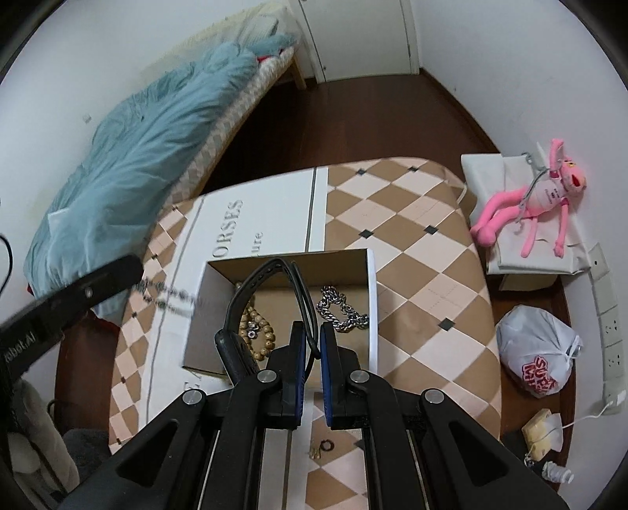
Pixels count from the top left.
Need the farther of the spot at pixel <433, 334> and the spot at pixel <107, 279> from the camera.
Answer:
the spot at pixel <433, 334>
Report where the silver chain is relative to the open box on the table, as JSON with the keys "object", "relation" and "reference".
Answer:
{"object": "silver chain", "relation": "in", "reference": "open box"}
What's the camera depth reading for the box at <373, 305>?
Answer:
0.176 m
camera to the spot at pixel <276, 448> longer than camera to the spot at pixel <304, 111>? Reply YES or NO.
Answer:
NO
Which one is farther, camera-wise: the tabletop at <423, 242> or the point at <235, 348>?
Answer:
the tabletop
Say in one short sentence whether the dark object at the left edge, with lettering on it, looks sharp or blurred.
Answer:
It looks somewhat blurred.
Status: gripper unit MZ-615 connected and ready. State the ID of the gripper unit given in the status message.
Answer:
The gripper unit's ID is MZ-615.
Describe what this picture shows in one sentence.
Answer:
A black gripper reaches over a table with a brown and white diamond pattern, where an open box holds a beaded item, a chain and a black band, in a room with a bed and a pink stuffed toy.
